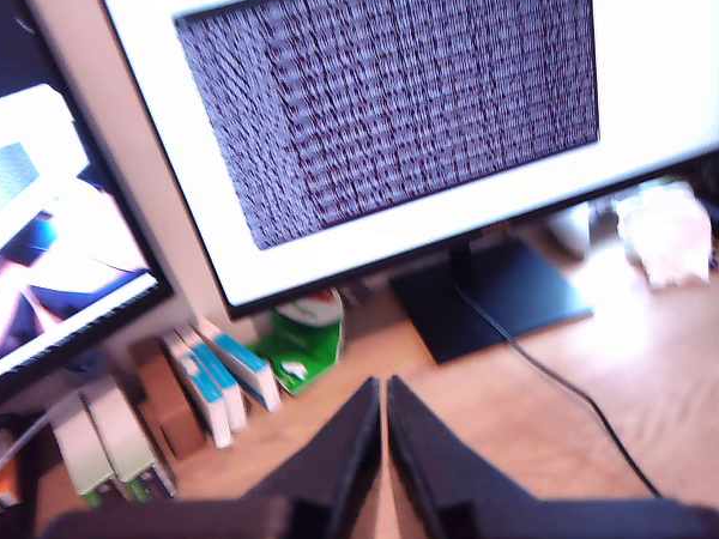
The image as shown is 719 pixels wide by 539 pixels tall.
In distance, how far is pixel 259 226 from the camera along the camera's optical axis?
1.625 ft

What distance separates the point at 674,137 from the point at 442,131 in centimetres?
25.4

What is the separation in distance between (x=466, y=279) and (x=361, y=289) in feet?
0.445

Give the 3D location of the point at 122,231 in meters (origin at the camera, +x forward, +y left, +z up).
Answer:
(0.521, 0.224, 0.036)

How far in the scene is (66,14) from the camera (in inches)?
18.07

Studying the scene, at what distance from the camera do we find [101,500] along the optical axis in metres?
0.472

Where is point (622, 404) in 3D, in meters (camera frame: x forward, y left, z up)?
(0.479, -0.234, -0.120)

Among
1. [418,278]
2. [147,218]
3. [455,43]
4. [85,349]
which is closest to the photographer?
[455,43]

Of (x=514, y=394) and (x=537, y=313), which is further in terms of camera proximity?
(x=537, y=313)

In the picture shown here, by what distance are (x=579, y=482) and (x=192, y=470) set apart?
351 millimetres

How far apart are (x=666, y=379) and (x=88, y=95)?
0.581m

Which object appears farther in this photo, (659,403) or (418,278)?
(418,278)

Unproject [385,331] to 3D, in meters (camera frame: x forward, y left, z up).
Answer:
(0.644, -0.031, -0.074)

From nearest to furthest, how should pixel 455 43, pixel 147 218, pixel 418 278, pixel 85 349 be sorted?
1. pixel 455 43
2. pixel 85 349
3. pixel 147 218
4. pixel 418 278

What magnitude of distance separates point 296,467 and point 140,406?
1.957ft

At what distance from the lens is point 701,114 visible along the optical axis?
1.816 feet

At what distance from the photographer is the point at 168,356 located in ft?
2.046

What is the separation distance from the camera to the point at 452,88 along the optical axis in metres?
0.483

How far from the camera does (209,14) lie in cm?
41.9

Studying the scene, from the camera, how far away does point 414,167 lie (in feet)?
1.662

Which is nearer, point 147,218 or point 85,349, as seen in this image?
point 85,349

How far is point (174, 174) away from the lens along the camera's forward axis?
461mm

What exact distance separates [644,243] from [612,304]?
87 millimetres
